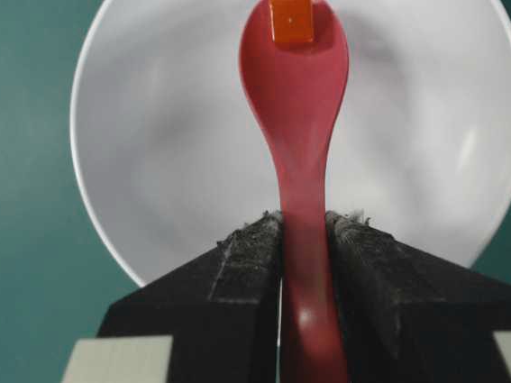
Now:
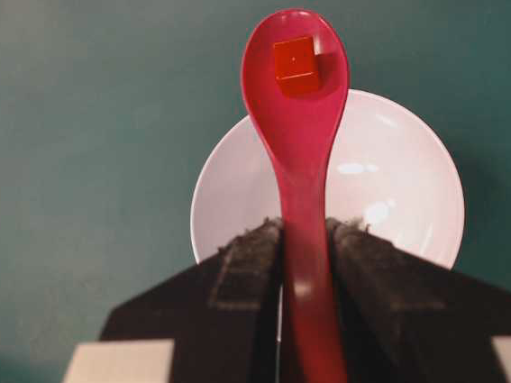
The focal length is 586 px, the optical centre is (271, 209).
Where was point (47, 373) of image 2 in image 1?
out of view
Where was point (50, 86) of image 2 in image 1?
out of view
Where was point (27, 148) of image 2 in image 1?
out of view
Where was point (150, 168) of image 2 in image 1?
[26, 30]
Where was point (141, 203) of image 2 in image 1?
[19, 88]
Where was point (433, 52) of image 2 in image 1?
out of view
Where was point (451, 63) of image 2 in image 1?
out of view
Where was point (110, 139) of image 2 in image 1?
out of view
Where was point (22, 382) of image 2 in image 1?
out of view
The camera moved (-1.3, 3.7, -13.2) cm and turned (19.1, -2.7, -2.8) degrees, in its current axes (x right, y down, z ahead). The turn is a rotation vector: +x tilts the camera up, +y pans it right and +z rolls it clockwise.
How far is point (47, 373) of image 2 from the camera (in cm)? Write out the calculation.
Same point in image 1: out of view, so can't triangulate
Estimated depth ≈ 39.5 cm
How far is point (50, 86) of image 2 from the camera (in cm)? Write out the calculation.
Same point in image 1: out of view, so can't triangulate
Estimated depth ≈ 47.7 cm
